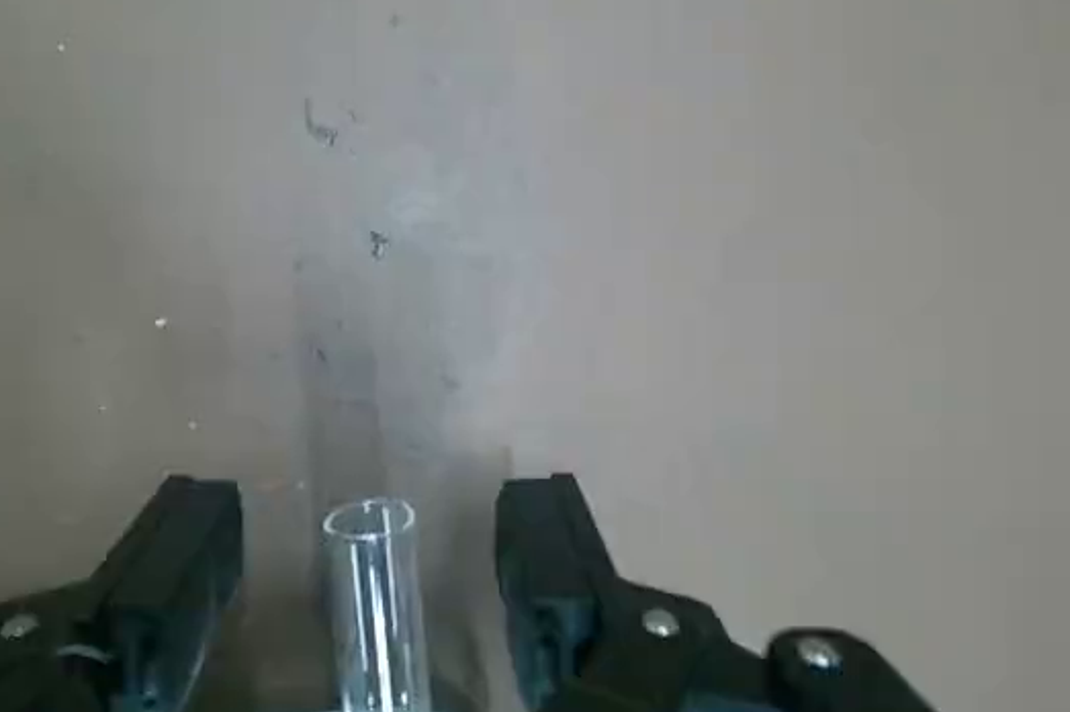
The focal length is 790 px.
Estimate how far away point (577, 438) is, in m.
0.202
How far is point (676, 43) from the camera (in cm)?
22.0
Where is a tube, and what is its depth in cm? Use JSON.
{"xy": [383, 678], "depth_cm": 17.9}
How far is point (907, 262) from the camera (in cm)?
21.6
